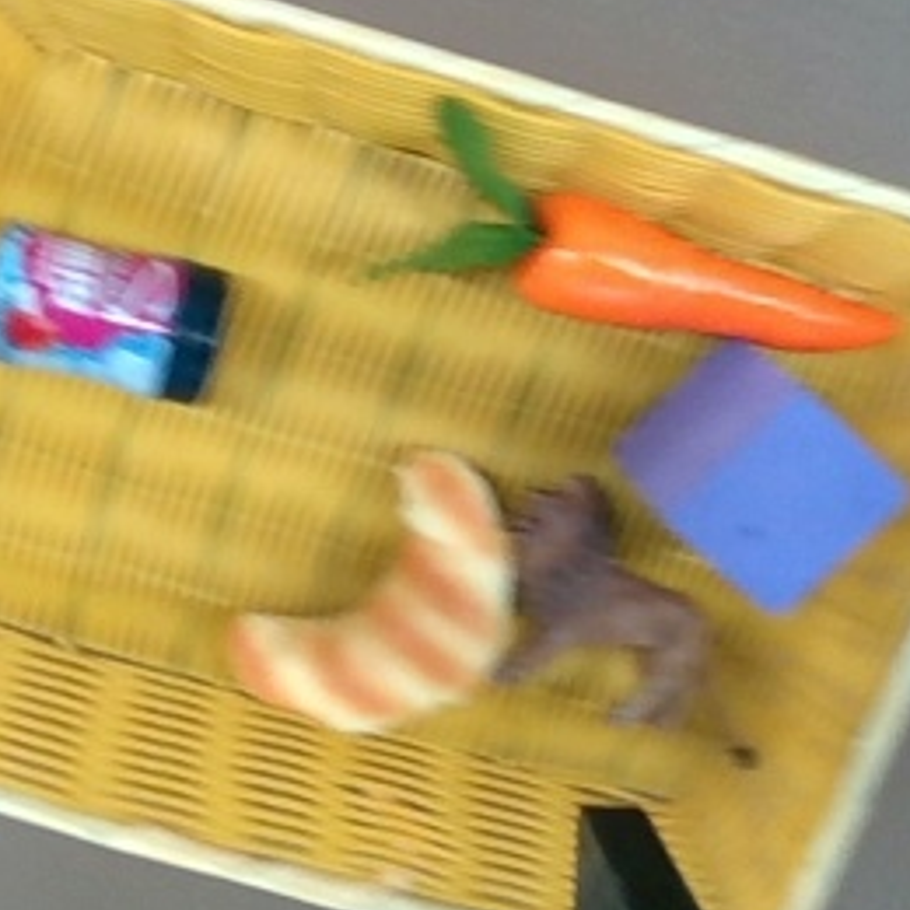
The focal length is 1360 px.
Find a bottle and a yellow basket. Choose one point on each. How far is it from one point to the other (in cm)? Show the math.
Bottle: pixel (68, 302), depth ~ 43.1 cm
Yellow basket: pixel (12, 561), depth ~ 50.9 cm
Offset in the image plane ~ 10.1 cm
Depth offset = 50.9 - 43.1 = 7.8 cm
Straight-line distance = sqrt(offset in the image plane**2 + depth offset**2) = sqrt(10.1**2 + 7.8**2) = 12.8 cm
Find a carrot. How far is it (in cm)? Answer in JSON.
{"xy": [596, 264], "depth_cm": 44.8}
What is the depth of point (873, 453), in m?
0.441
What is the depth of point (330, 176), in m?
0.473
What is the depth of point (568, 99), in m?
0.405
